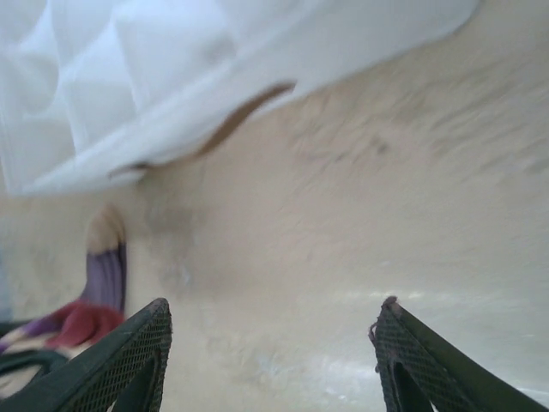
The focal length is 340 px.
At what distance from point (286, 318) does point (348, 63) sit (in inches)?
7.18

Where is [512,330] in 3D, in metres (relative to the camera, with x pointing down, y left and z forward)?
(0.065, -0.124, 0.172)

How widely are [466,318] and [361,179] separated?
9.7 centimetres

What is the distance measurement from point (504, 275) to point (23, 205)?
64.6 cm

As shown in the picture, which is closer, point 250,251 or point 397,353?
point 397,353

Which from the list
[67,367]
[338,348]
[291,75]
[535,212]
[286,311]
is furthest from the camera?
[286,311]

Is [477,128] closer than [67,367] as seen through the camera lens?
No

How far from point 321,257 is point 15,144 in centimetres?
25.9

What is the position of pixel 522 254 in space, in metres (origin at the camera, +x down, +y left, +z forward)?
(0.025, -0.125, 0.167)

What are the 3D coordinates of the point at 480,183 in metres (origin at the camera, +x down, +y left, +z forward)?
(-0.011, -0.108, 0.174)

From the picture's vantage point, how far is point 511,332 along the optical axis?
17.3 centimetres

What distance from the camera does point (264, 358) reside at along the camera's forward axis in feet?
0.898

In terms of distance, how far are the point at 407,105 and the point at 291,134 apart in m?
0.079

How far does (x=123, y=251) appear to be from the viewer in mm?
377

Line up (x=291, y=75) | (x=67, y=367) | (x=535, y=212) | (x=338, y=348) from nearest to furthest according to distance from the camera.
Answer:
1. (x=67, y=367)
2. (x=535, y=212)
3. (x=291, y=75)
4. (x=338, y=348)

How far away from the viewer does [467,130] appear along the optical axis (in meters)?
0.175

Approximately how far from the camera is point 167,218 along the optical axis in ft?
1.078

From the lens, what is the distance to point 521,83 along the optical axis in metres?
0.160

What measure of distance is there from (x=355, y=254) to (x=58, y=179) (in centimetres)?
21.4

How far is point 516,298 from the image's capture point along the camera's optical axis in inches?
6.70

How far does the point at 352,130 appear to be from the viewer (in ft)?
0.693

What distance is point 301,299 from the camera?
24.7 centimetres

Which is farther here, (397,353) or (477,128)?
(477,128)
